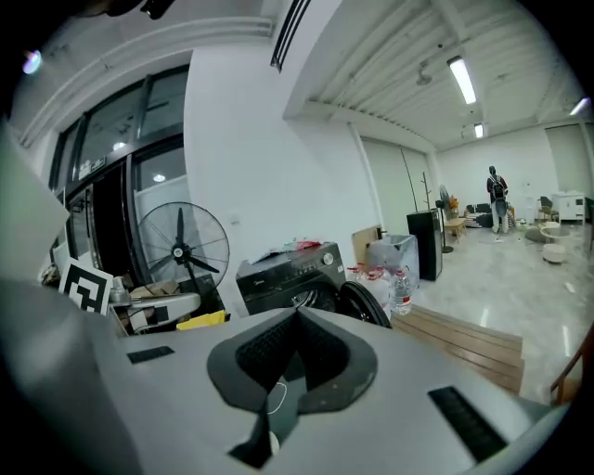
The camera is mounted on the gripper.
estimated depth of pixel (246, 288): 62.3 centimeters
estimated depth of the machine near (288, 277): 67.6 centimeters
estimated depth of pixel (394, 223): 227.0 centimeters
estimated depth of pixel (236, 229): 126.3 centimeters
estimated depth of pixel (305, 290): 70.7 centimeters
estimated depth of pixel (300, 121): 147.7 centimeters
